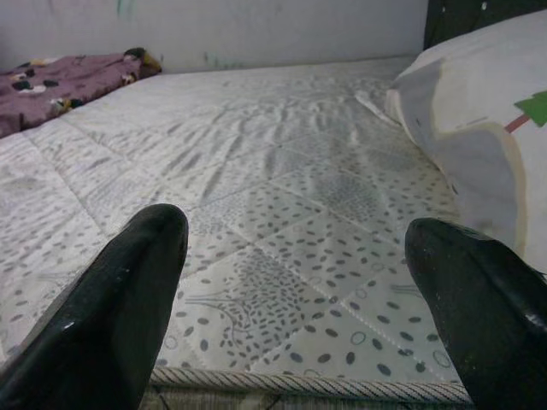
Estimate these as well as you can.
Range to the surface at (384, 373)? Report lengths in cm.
approximately 21.1 centimetres
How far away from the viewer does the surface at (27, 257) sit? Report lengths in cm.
approximately 34.5 centimetres
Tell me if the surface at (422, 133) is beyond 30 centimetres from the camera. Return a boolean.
true
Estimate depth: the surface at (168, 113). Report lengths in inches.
approximately 32.9 inches
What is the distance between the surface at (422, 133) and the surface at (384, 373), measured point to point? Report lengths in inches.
approximately 13.9 inches
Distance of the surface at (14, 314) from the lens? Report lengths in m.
approximately 0.277 metres
